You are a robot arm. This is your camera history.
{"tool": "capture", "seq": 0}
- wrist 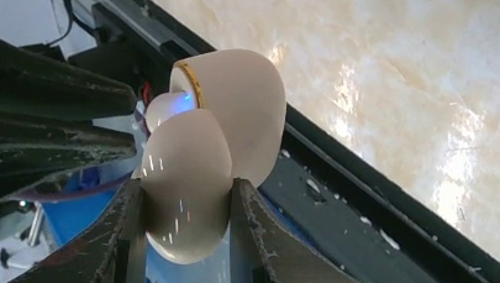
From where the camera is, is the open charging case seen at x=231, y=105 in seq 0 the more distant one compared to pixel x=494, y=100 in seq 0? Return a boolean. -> false
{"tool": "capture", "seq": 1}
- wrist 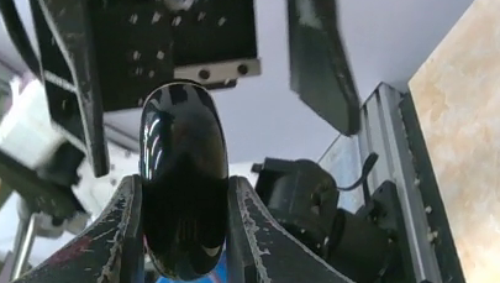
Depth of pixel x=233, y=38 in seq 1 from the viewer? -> ~26.8 cm
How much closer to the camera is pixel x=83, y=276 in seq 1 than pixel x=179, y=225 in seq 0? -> 4.9 cm
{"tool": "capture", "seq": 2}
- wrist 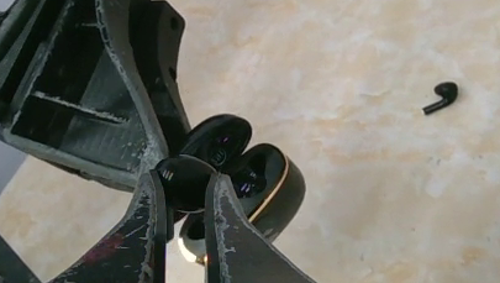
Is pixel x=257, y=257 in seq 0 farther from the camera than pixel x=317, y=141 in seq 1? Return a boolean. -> false
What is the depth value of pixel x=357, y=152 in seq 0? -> ~30.0 cm
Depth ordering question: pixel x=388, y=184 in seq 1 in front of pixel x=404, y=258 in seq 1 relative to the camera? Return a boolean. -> false
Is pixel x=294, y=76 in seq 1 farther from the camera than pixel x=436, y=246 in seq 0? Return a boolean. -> false
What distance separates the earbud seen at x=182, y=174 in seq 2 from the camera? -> ~14.5 cm
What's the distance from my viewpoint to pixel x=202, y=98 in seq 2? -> ~59.0 cm
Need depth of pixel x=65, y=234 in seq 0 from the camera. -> ~83.0 cm
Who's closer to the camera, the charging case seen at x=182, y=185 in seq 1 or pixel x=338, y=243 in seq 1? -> the charging case seen at x=182, y=185 in seq 1
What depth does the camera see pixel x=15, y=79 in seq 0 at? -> ~14.7 cm
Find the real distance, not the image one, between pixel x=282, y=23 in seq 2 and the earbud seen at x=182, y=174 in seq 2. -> ~46.3 cm
